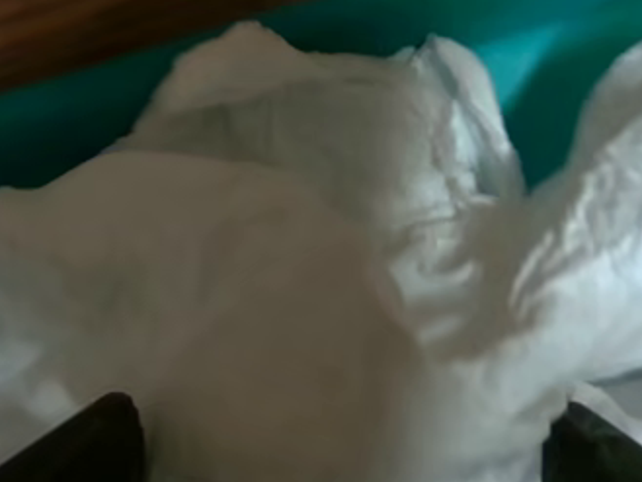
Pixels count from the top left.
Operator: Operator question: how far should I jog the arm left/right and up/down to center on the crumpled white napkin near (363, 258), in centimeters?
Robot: Just 0.3 cm right and 2.5 cm up.
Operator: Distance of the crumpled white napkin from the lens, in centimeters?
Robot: Roughly 9.2 cm.
